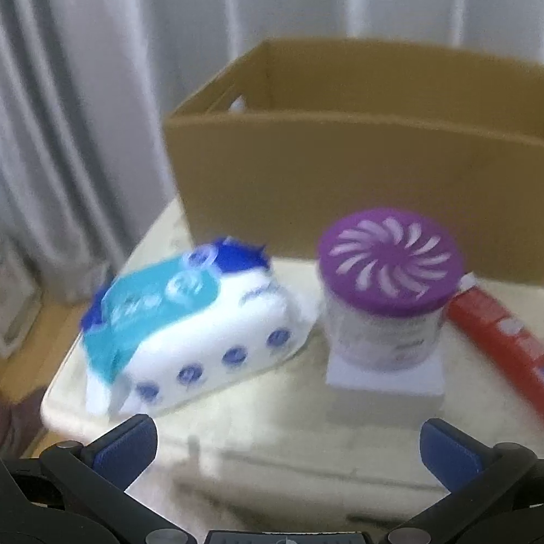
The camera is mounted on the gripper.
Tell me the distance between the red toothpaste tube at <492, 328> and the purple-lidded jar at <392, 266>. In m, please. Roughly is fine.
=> 0.10 m
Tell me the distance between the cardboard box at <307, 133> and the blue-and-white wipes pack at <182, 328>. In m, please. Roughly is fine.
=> 0.13 m
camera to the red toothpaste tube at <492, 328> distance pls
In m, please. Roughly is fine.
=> 0.23 m
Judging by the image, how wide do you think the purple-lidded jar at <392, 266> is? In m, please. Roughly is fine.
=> 0.06 m
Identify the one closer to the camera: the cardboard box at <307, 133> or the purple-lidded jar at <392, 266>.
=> The purple-lidded jar
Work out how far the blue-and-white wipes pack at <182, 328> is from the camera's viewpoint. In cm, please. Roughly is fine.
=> 21 cm
